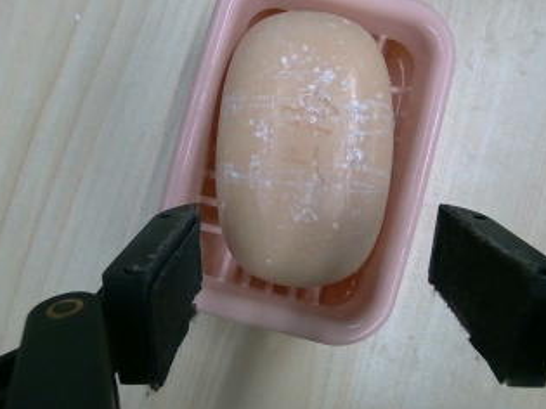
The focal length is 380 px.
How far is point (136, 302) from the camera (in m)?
0.066
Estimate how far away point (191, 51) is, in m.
0.157
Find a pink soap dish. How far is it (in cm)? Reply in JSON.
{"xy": [430, 103], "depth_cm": 12.8}
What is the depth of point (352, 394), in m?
0.158
